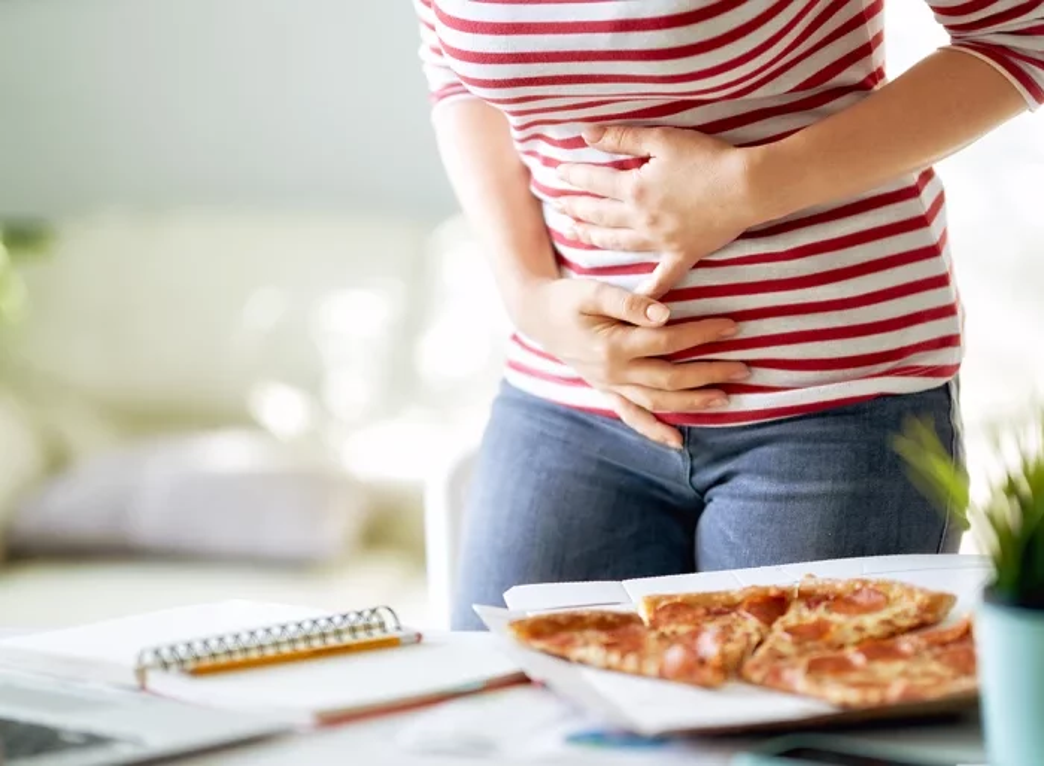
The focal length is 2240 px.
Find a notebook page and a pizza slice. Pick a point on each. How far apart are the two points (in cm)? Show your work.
Notebook page: pixel (351, 678), depth ≈ 139.4 cm
Pizza slice: pixel (886, 669), depth ≈ 132.7 cm
Difference across the image ≈ 32.2 cm
Depth difference = 139.4 - 132.7 = 6.7 cm
Total distance = √(difference across the image² + depth difference²) = √(32.2² + 6.7²) = 32.9 cm
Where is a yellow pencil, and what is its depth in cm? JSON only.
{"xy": [303, 654], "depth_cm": 143.0}
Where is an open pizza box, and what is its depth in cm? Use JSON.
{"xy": [727, 699], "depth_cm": 130.6}
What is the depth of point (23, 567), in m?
3.296
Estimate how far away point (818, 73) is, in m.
1.729
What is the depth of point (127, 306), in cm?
354.0
